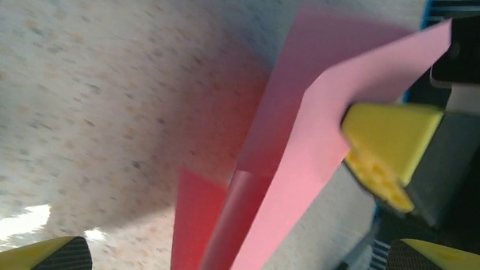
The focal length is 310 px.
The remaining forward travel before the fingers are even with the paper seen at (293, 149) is 4.7 centimetres.
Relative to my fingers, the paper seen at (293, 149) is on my right.
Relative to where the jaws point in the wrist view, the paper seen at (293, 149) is 1.0 centimetres up.
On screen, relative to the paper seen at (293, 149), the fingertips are lower.
